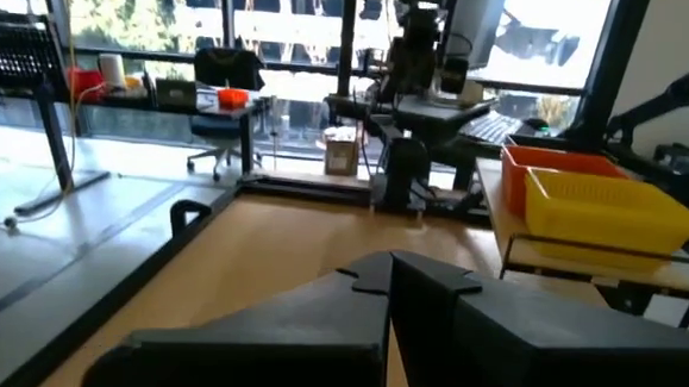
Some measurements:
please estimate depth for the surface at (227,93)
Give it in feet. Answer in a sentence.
The depth is 7.7 feet.

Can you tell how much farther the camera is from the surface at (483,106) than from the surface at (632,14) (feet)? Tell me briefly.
About 2.8 feet further away.

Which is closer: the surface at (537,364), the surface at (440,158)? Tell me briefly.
Going with the surface at (537,364).

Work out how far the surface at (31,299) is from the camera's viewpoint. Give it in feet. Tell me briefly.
Approximately 6.2 feet.

